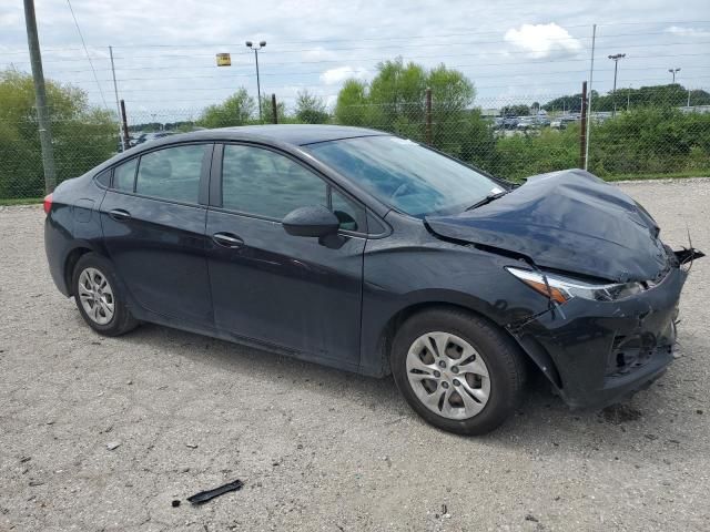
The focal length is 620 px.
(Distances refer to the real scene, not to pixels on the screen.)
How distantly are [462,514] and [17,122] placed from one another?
18.5m

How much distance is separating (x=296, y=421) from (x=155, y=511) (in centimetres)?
93

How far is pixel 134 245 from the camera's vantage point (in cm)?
424

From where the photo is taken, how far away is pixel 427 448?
3.13 metres

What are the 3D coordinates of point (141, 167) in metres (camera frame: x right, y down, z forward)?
(-1.51, -0.70, 4.42)

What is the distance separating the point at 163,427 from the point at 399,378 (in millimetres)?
1337

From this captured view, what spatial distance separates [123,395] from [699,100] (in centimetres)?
1371

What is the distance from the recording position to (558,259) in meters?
2.93

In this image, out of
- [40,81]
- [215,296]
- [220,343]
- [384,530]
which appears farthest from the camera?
[40,81]

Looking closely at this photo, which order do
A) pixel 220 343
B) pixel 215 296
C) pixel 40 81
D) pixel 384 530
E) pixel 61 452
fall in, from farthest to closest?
pixel 40 81, pixel 220 343, pixel 215 296, pixel 61 452, pixel 384 530

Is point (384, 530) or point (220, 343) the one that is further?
point (220, 343)

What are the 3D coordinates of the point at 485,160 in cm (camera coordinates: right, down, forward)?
(296, -240, 1412)

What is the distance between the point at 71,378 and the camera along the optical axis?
4.12m

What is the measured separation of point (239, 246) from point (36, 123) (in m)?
16.6

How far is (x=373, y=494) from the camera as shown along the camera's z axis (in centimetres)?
278

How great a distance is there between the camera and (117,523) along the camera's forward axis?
266cm

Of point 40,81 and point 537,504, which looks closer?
point 537,504

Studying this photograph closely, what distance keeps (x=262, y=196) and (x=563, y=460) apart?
2196 millimetres

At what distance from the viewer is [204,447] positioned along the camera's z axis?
322 centimetres

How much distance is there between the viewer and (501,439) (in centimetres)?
317

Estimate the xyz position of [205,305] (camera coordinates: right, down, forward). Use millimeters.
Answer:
(-953, 252, 3980)

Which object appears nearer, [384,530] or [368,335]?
[384,530]

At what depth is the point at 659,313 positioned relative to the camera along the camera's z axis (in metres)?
3.00
